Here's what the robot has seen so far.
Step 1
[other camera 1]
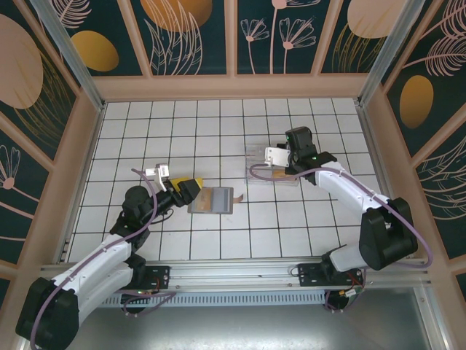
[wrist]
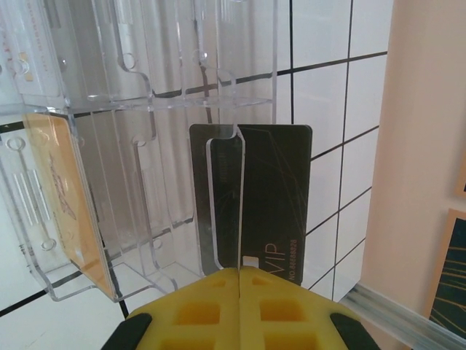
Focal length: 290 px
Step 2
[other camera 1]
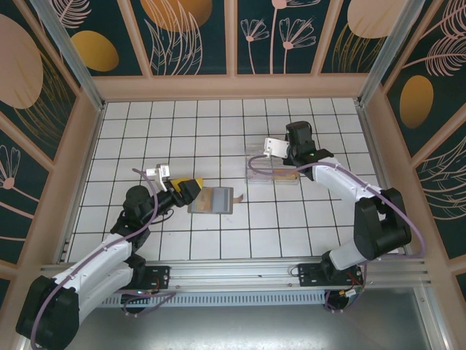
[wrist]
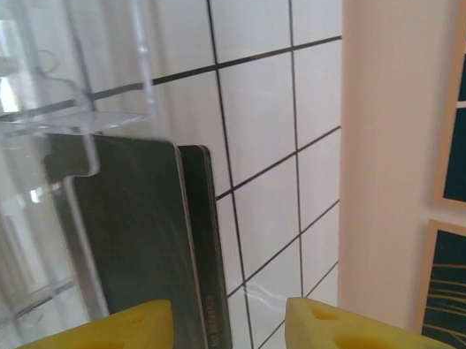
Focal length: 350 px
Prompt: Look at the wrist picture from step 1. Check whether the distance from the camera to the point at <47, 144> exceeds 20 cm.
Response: no

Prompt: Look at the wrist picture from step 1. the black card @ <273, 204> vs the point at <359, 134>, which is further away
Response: The point at <359, 134> is the more distant one.

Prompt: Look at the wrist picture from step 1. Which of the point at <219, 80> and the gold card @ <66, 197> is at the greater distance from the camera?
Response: I think the point at <219, 80>.

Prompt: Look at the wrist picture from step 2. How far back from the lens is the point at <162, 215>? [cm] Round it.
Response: About 11 cm from the camera.

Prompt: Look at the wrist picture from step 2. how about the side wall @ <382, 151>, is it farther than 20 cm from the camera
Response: yes

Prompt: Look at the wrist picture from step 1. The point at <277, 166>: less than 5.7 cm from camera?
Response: no

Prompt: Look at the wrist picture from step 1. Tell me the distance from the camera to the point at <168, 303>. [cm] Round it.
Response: Close to 7 cm.

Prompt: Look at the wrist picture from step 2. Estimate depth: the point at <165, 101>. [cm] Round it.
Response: Depth: 23 cm.

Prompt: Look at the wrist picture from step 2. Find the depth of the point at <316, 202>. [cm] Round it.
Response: It's roughly 42 cm from the lens.

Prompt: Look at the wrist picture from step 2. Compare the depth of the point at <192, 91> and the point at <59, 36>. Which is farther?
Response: The point at <192, 91> is more distant.

